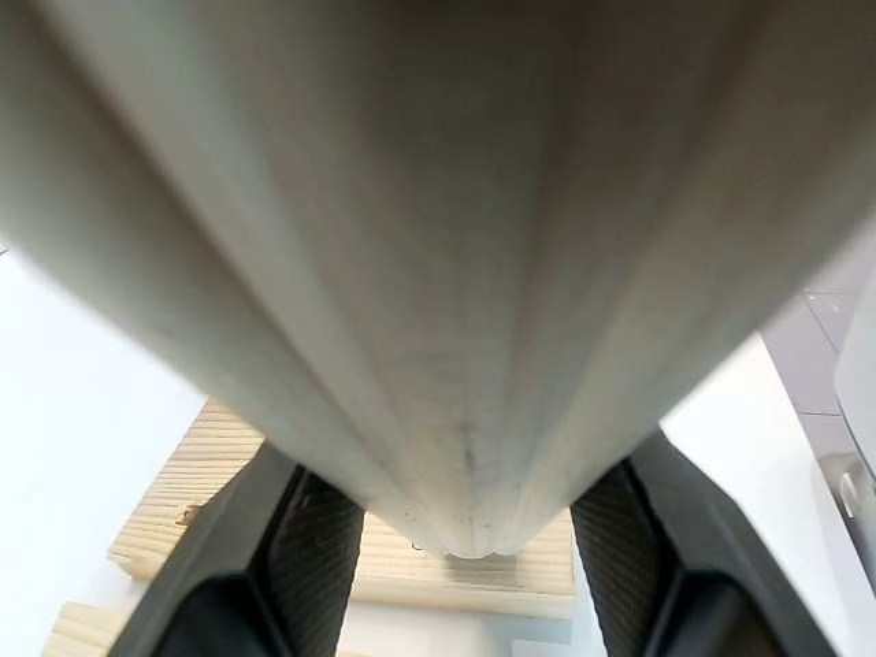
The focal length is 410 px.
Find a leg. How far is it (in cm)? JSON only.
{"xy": [438, 245], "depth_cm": 3.7}
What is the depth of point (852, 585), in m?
0.174
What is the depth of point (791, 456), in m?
0.223
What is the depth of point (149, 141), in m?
0.034
